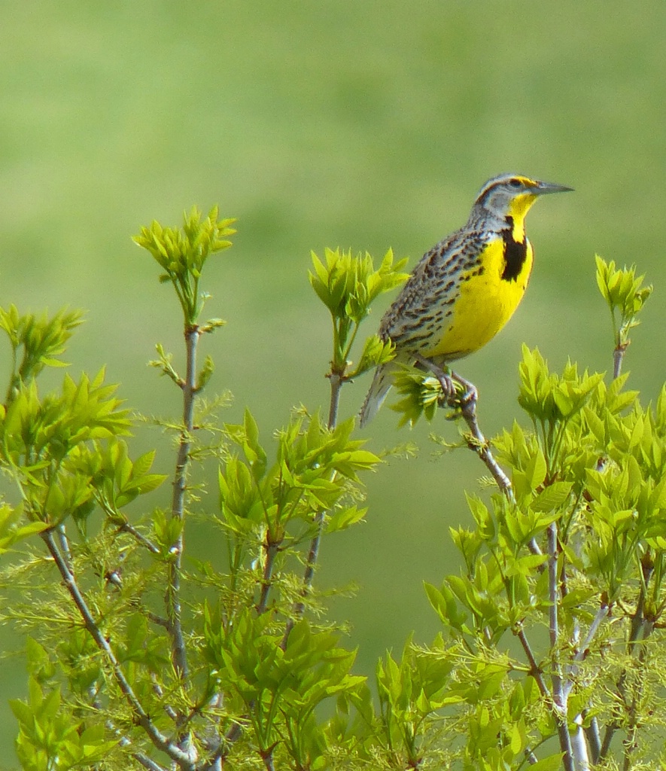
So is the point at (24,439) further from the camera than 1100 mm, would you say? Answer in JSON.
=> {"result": false}
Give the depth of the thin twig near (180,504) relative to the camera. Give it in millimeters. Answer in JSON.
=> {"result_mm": 946}
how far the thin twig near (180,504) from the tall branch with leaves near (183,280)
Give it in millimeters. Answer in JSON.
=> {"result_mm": 150}
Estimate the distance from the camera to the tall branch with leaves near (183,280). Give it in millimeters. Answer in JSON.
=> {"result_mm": 974}
